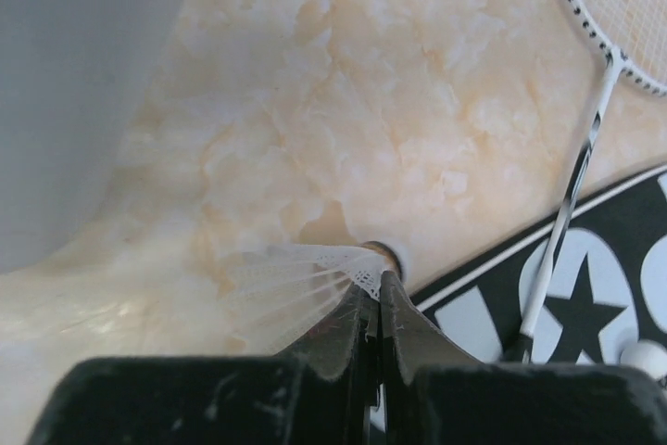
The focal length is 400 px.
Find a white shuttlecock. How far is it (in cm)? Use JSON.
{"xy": [292, 280], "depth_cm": 17.9}
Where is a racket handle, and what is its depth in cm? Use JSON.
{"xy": [518, 352], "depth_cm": 19.7}
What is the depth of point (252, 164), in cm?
18.0
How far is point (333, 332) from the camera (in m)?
0.089
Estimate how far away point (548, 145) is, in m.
0.257
